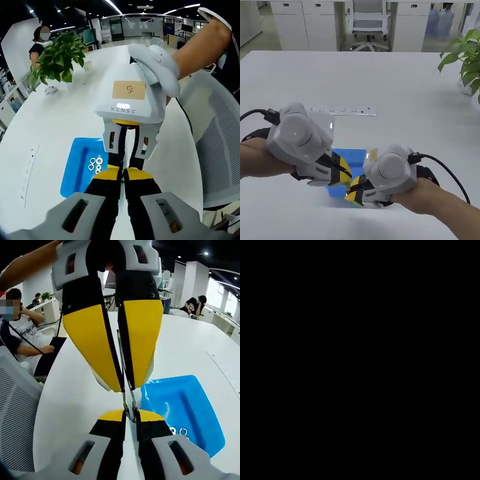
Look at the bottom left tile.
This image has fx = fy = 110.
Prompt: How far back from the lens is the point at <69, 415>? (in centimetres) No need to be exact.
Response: 17

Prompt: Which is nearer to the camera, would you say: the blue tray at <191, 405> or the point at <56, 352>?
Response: blue tray at <191, 405>

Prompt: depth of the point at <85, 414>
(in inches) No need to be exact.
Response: 7

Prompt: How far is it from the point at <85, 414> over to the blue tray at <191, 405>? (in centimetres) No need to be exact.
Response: 22

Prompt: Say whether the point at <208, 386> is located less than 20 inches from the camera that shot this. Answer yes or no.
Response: Yes

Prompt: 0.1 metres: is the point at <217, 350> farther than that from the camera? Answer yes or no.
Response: Yes

